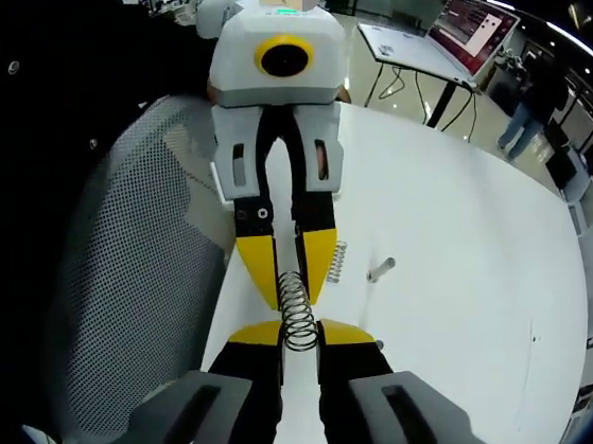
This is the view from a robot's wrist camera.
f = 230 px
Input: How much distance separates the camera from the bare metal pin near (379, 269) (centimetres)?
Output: 24.0 centimeters.
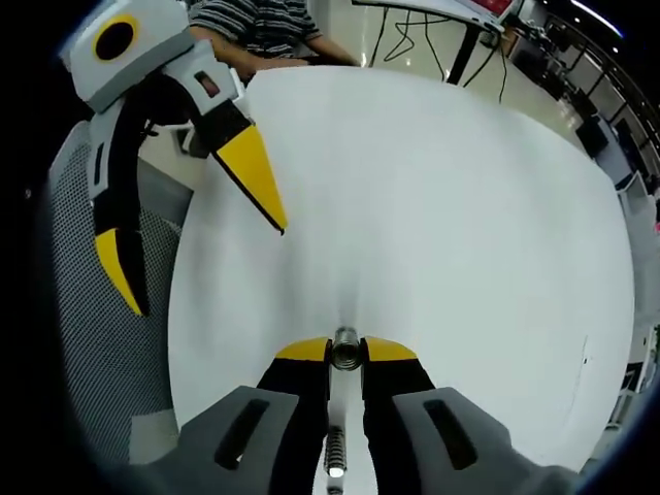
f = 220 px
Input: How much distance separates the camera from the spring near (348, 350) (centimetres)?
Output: 10.7 centimeters.
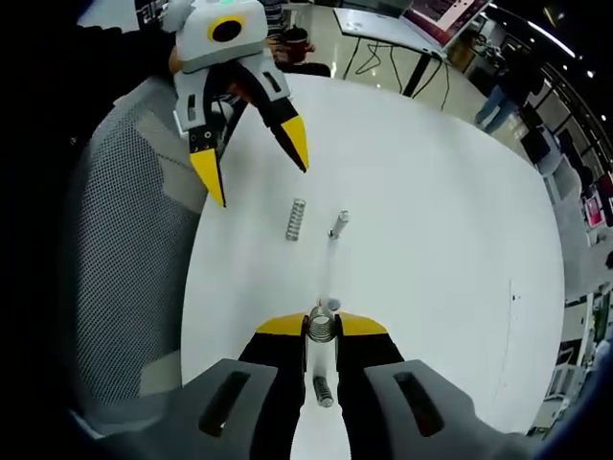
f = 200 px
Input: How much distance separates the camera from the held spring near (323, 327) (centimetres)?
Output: 10.7 centimeters.
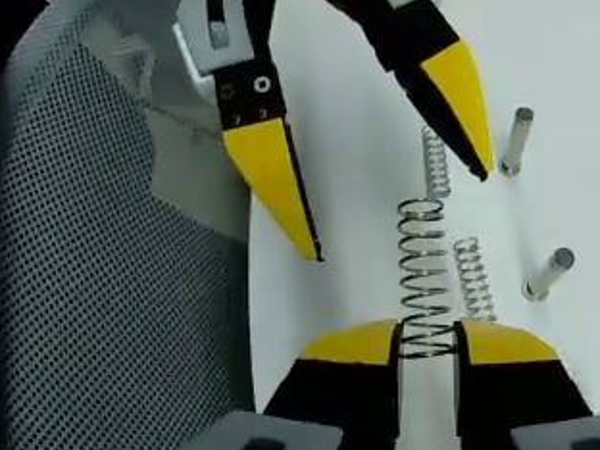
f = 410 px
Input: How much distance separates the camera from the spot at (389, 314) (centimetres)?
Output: 23.4 centimeters.
